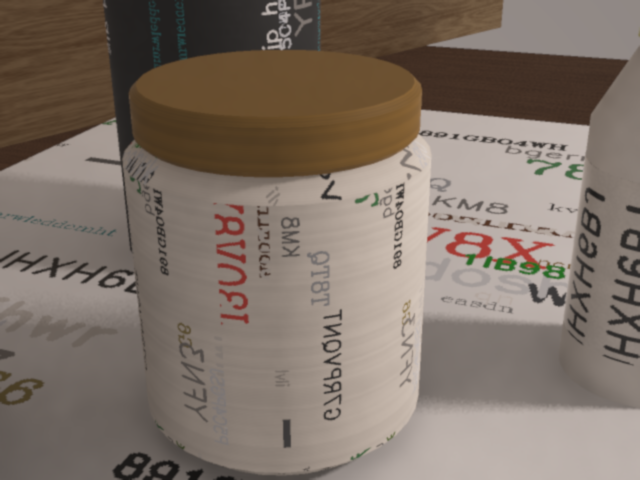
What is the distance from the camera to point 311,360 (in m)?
0.215

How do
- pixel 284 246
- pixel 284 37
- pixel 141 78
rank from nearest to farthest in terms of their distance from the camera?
pixel 284 246, pixel 141 78, pixel 284 37

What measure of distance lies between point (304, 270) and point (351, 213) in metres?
0.018

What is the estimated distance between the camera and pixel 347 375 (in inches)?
8.69

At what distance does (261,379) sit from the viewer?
0.216 meters

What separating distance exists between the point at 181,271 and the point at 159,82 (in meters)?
0.052

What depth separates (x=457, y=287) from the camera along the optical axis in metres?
0.340

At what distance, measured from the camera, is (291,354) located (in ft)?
0.700

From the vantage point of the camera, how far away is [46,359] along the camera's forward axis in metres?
0.292

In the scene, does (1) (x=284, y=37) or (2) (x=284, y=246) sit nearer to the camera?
(2) (x=284, y=246)

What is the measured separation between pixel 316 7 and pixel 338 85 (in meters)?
0.126

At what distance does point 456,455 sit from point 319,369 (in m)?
0.057

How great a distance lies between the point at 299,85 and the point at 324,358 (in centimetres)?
7.2

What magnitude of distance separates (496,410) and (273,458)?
7.8 cm

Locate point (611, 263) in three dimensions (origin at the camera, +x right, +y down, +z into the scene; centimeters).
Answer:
(8.8, 0.7, 25.3)

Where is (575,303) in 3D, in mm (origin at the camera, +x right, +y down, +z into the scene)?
(83, 21, 272)

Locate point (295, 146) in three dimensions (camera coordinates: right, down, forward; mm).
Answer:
(-6, -22, 194)

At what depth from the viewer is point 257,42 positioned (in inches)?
12.26

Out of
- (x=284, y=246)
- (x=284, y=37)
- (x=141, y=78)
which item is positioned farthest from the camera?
(x=284, y=37)

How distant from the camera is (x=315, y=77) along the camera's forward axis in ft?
0.746

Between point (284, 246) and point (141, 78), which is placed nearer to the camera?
point (284, 246)

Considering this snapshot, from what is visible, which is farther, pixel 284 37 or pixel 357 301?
pixel 284 37

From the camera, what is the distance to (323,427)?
0.737 feet
